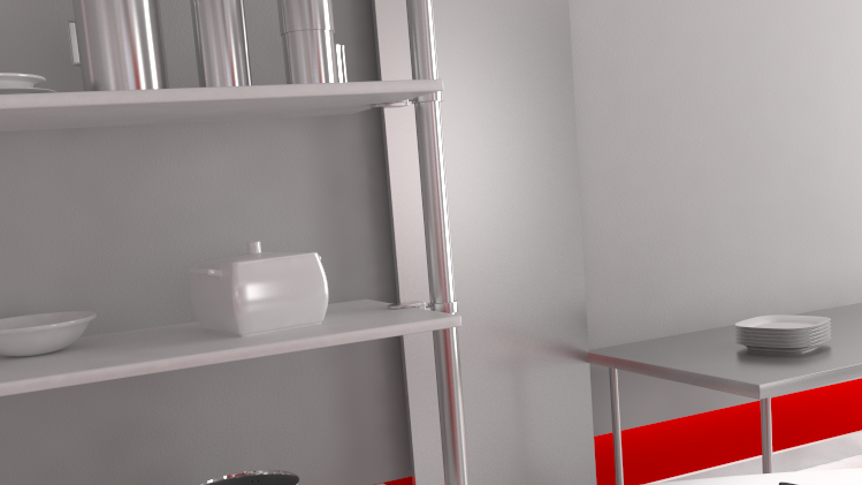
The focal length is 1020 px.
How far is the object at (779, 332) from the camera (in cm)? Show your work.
Edges: (734, 326), (830, 326)
Real span ≈ 26.8 cm
Apparent span = 830 - 734 = 96 px
Depth = focal length × real span / apparent span = 1020 × 26.8 / 96 = 284.8 cm
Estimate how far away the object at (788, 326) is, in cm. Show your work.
Edges: (735, 325), (830, 325)
Real span ≈ 26.7 cm
Apparent span = 830 - 735 = 95 px
Depth = focal length × real span / apparent span = 1020 × 26.7 / 95 = 286.7 cm
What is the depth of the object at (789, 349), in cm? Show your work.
Edges: (738, 343), (828, 340)
Real span ≈ 25.1 cm
Apparent span = √((828 - 738)² + (343 - 340)²) = 90 px
Depth = focal length × real span / apparent span = 1020 × 25.1 / 90 = 284.5 cm
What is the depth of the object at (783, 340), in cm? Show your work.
Edges: (737, 341), (829, 340)
Real span ≈ 25.9 cm
Apparent span = √((829 - 737)² + (341 - 340)²) = 92 px
Depth = focal length × real span / apparent span = 1020 × 25.9 / 92 = 287.2 cm
